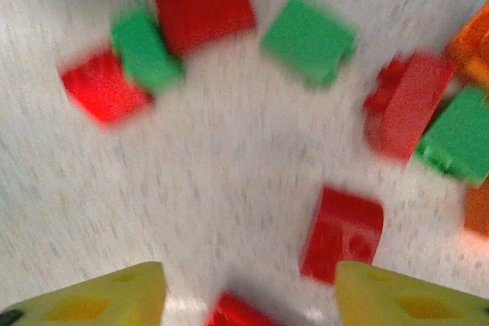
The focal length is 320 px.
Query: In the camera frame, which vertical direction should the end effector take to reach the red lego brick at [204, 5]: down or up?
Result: up
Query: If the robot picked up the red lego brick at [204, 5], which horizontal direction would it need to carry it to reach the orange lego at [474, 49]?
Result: right
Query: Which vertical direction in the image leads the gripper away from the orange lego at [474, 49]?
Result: down
